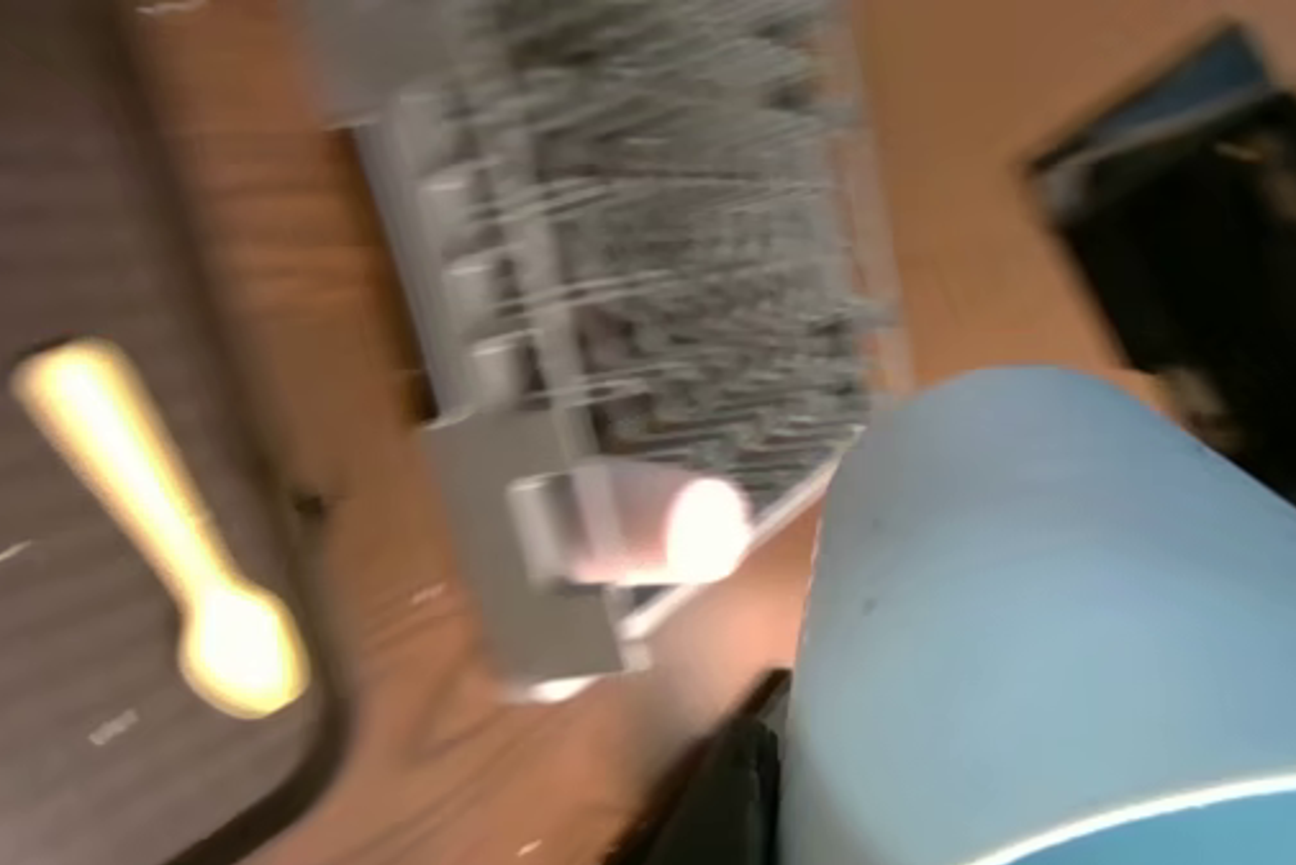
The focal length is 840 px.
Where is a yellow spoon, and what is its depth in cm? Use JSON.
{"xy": [242, 658], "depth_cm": 33.9}
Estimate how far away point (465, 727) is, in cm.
45.0
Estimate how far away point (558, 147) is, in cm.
53.2
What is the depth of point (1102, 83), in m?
0.81
